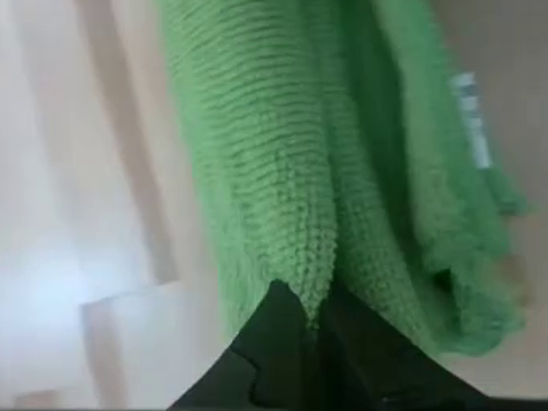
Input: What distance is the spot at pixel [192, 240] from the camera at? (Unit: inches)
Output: roughly 6.0 inches
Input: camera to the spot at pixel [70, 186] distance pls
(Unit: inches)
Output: roughly 6.7 inches
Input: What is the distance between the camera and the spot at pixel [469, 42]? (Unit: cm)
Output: roughly 12.2 centimetres
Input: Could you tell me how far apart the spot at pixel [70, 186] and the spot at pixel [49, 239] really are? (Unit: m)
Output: roughly 0.021 metres
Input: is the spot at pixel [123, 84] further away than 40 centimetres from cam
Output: no
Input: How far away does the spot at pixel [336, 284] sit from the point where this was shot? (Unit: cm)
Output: roughly 10.1 centimetres
